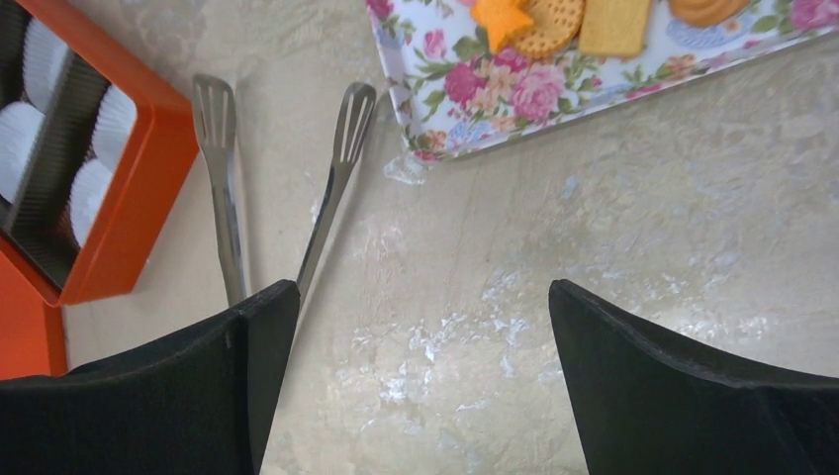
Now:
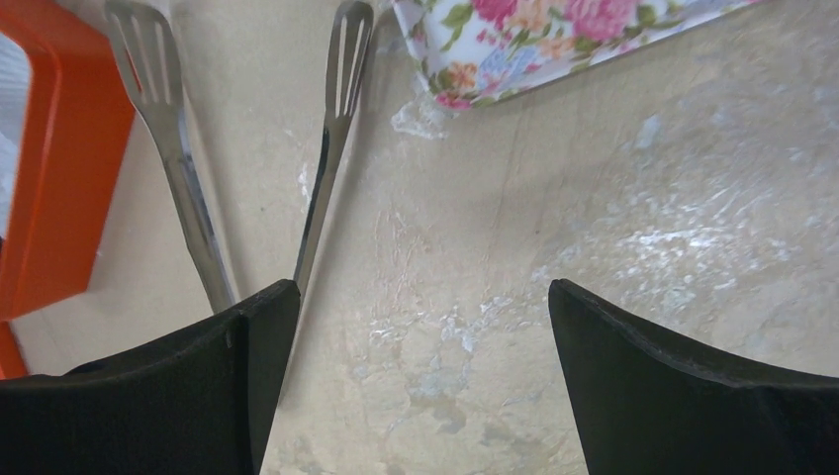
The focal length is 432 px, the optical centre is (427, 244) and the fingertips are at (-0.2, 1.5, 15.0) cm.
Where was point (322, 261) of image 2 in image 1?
[320, 276]
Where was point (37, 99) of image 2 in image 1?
[133, 139]
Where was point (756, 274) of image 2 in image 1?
[655, 303]
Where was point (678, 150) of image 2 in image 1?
[591, 202]
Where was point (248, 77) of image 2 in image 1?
[283, 133]
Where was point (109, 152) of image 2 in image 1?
[173, 181]
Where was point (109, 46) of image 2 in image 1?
[190, 106]
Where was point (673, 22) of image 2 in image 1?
[580, 109]
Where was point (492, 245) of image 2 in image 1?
[452, 270]
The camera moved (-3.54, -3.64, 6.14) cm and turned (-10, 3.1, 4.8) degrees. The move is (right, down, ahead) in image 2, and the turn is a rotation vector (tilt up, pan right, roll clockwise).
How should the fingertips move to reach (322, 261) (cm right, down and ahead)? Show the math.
Same point in image 1: (320, 276)
Lens distortion: small
Corrected for the turn = (320, 276) rotated by (10, -3.1, -4.8) degrees = (295, 210)
Disparity in y = 210 - 261 = -51 px
Pixels from centre = 210 - 244 = -34 px
Depth = (focal length * move down - pixels from centre * move ahead) / disparity = (432 * (-3.64) - (-34) * 6.14) / (-51) = (-1572.48 - (-208.76)) / (-51) = -1363.72 / (-51) = 26.7 cm
Right of the camera = (x - centre x) * depth / focal length = (322 - 427) * 26.7 / 432 = -6.5 cm
Down from the camera = (y - centre y) * depth / focal length = (261 - 244) * 26.7 / 432 = 1.1 cm
From the fingertips = (right, down, depth) - fingertips = (-6.5, 1.1, 26.7) - (-0.2, 1.5, 15.0) = (-6.3, -0.4, 11.7) cm
Between the fingers? no
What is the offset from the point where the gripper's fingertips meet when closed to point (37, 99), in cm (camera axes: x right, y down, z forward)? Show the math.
Same point in image 1: (133, 139)
Lens distortion: small
Corrected for the turn = (133, 139) rotated by (10, -3.1, -4.8) degrees = (67, 78)
Disparity in x = 67 - 37 = 30 px
Pixels from centre = 67 - 427 = -360 px
Depth = (focal length * move right - pixels from centre * move ahead) / disparity = (432 * (-3.54) - (-360) * 6.14) / 30 = (-1529.28 - (-2210.4)) / 30 = 681.12 / 30 = 22.7 cm
Right of the camera ~ -20.8 cm
Down from the camera ~ -7.7 cm
From the fingertips = (right, down, depth) - fingertips = (-20.8, -7.7, 22.7) - (-0.2, 1.5, 15.0) = (-20.6, -9.2, 7.7) cm
Between the fingers? no
